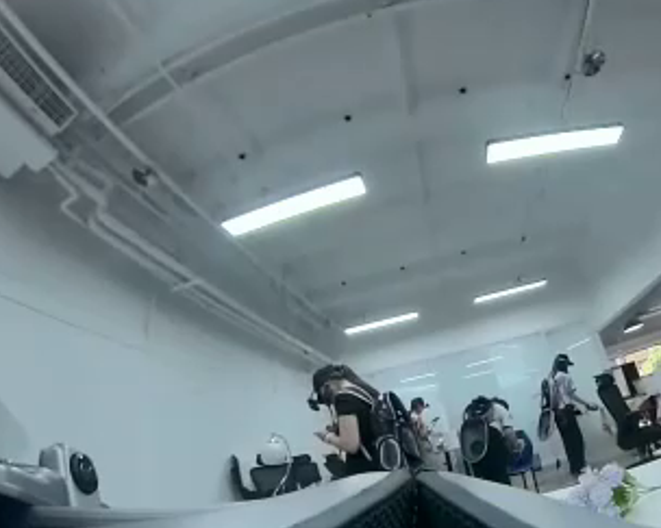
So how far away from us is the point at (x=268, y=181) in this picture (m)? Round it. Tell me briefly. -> Estimated at 3.6 metres.
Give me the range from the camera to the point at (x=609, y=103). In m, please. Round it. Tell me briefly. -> About 2.5 metres from the camera.
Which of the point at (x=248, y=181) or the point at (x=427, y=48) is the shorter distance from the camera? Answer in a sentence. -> The point at (x=427, y=48) is closer to the camera.
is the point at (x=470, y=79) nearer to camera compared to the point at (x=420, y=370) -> yes
